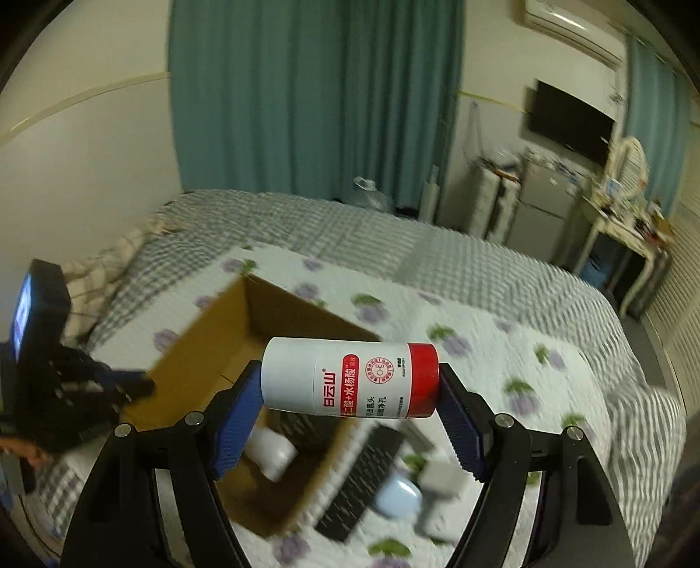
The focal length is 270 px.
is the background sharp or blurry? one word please blurry
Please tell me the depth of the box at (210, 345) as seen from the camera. 291 mm.
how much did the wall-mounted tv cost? can't tell the tv's price from a photo.
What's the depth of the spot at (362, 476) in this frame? 242 mm.
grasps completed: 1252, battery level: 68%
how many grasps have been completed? 1252 grasps
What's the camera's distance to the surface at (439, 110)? 1693 mm.
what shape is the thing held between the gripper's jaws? a cylinder
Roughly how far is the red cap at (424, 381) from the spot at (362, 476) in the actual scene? 215 mm.
